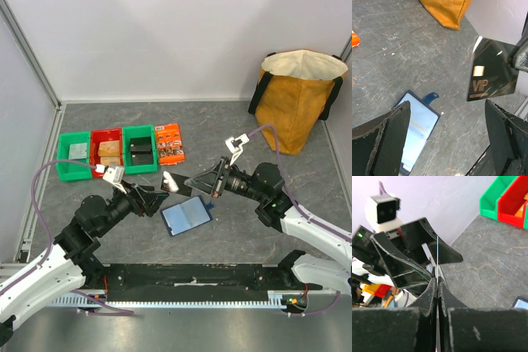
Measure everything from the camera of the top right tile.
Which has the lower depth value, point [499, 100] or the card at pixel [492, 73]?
The card at pixel [492, 73] is closer to the camera.
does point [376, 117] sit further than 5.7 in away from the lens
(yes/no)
yes
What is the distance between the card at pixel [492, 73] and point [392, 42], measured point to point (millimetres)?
I get 370 mm.
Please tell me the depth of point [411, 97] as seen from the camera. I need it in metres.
Point [411, 97] sits about 0.392 m away.
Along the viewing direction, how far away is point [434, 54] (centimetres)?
It's roughly 52.2 cm from the lens.
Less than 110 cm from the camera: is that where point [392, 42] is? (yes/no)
yes
